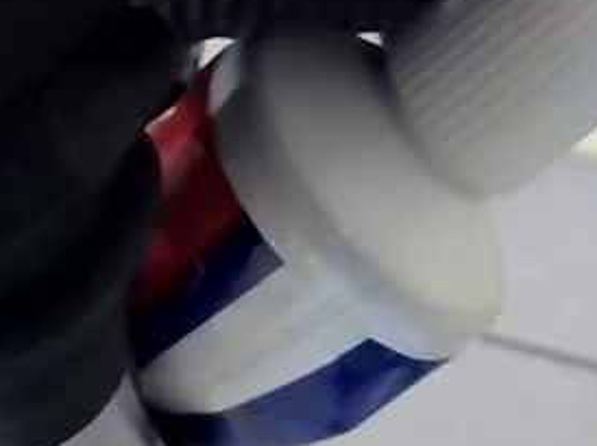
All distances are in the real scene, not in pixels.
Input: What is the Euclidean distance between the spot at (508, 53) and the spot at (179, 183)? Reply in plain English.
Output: My estimate is 4.0 centimeters.
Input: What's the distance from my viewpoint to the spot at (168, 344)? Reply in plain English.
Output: It's about 8.8 centimeters away.
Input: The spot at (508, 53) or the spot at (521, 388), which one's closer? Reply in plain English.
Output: The nearer one is the spot at (508, 53).
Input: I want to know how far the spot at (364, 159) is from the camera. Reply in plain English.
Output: I'd say 7.8 centimeters.
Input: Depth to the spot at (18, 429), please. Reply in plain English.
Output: That's 7.0 centimeters.
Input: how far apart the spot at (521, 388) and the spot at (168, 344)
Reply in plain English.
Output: They're about 67.9 centimeters apart.
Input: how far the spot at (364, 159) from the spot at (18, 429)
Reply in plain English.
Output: Roughly 5.0 centimeters.
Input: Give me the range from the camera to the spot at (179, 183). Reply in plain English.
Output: I'd say 8.3 centimeters.
